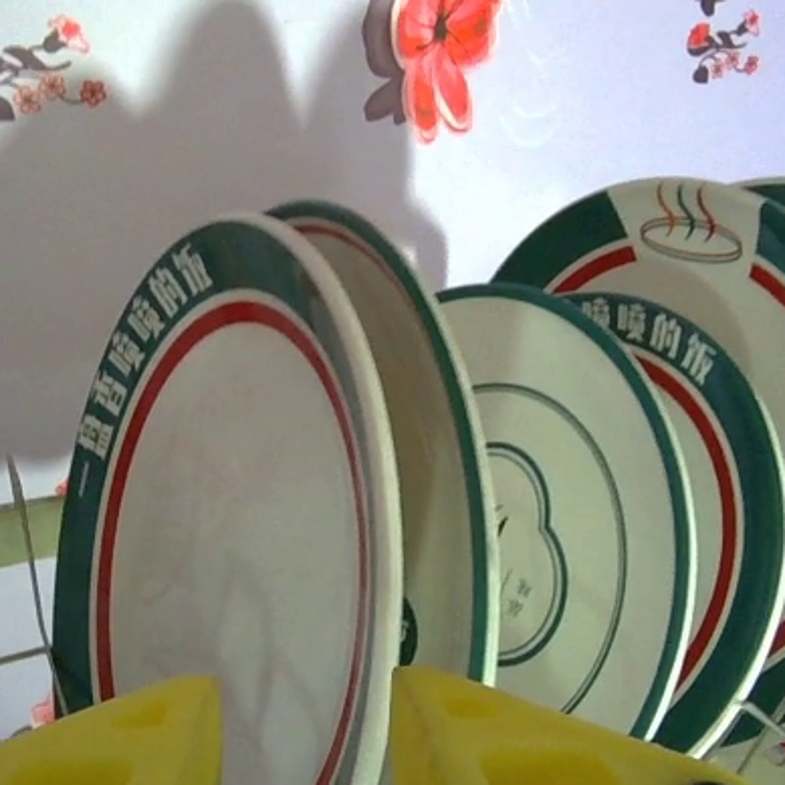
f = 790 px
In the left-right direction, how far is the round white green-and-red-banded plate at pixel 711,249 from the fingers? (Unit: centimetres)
right 13.7 centimetres

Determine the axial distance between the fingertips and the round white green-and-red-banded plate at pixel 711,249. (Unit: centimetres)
18.7 centimetres

